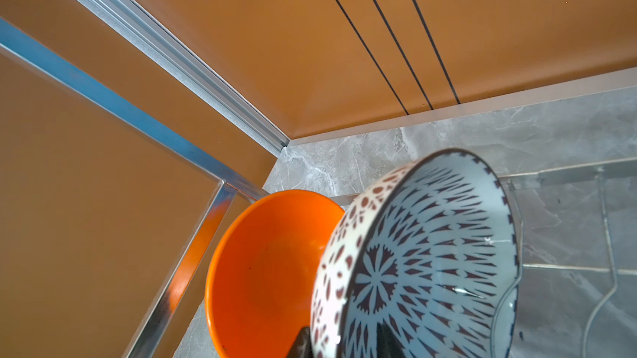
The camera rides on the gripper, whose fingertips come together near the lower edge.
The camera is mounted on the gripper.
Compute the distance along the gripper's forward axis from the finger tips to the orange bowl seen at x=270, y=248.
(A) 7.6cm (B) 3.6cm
(A)
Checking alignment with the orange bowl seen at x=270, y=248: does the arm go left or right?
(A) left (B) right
(A)
